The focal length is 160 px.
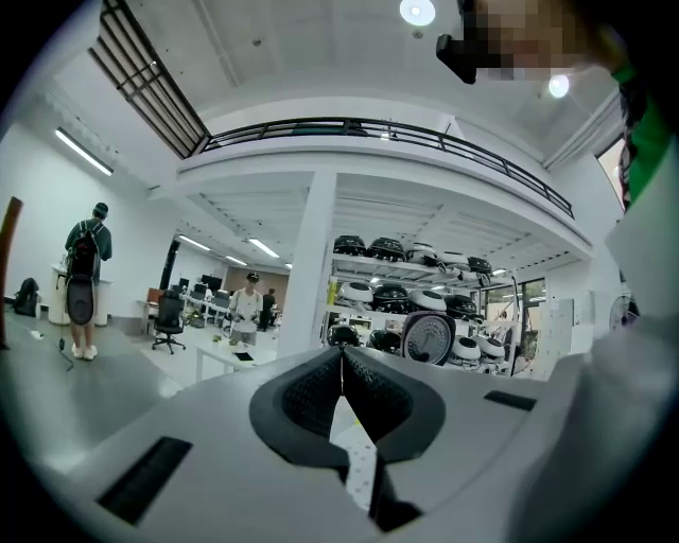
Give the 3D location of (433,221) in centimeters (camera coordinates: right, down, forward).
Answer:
(143.7, -74.2, 216.7)

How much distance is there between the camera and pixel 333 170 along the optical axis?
1374 millimetres

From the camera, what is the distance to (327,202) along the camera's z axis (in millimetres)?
1298

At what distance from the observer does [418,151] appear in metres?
1.278

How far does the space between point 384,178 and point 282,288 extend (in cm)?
484.7

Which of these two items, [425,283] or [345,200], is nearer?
[425,283]

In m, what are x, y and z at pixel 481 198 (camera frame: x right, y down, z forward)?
(1.487, -0.744, 1.261)

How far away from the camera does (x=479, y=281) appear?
1185 millimetres

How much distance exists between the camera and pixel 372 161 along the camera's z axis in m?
1.371

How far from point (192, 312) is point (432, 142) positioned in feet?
23.456

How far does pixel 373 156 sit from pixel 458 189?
918mm

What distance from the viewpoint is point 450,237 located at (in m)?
2.576

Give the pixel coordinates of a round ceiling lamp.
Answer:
(416, 12)

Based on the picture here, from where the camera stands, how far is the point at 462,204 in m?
1.468

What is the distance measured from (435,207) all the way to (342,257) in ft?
5.446

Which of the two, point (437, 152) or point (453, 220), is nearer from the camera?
point (437, 152)

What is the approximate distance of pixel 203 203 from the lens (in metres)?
2.266

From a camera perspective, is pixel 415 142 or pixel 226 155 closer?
pixel 226 155
